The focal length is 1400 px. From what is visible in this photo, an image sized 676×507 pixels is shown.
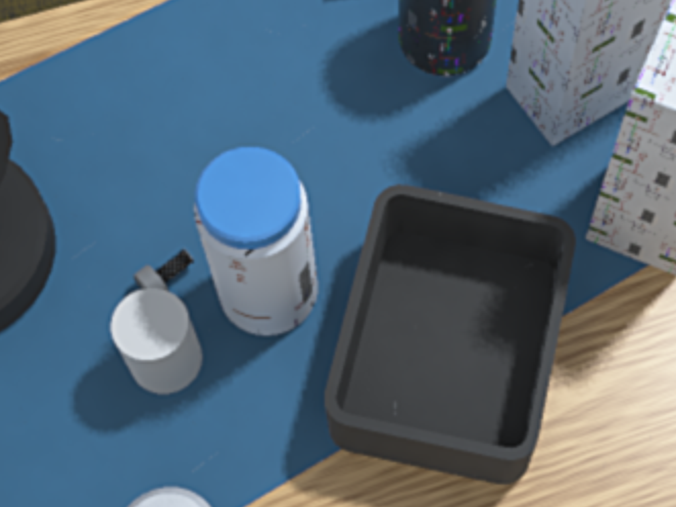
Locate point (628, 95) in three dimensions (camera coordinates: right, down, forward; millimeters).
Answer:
(199, -109, 946)

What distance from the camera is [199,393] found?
88.7 centimetres

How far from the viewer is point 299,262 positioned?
81.7 cm

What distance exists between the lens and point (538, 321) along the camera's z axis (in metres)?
0.893

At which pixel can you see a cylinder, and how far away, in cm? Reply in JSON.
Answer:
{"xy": [158, 340], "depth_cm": 83.2}

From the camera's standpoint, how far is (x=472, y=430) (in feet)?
2.846

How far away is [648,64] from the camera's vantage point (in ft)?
2.439

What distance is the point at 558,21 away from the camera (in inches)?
32.60

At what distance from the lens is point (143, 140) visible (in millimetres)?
958

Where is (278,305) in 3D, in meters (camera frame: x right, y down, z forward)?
(-0.035, 0.031, 0.851)

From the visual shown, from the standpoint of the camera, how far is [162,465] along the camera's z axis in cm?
87.0
